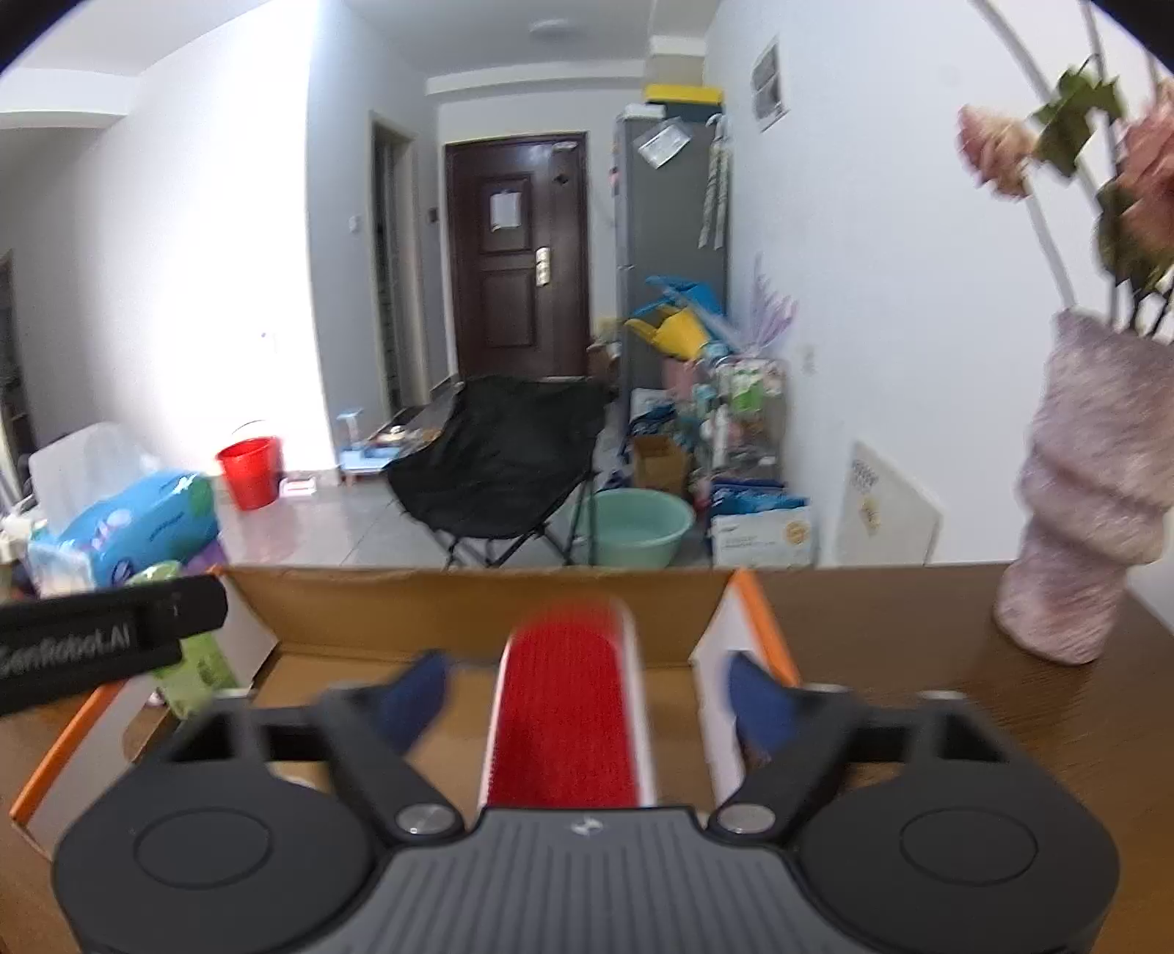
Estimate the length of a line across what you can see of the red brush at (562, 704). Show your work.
Actual size ~ 3.5 cm
Edge pixels: (492, 705), (645, 703)
Size in the image = sqrt((645 - 492)**2 + (705 - 703)**2) = 153 px
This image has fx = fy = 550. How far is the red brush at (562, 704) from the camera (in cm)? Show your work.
Depth = focal length * actual size / size in the image = 550 * 3.5 / 153 = 12.6 cm
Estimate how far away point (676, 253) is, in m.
2.496
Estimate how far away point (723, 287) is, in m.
2.554
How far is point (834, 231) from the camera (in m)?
1.240
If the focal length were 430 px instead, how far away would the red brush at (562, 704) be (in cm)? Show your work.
Depth = focal length * actual size / size in the image = 430 * 3.5 / 153 = 9.8 cm
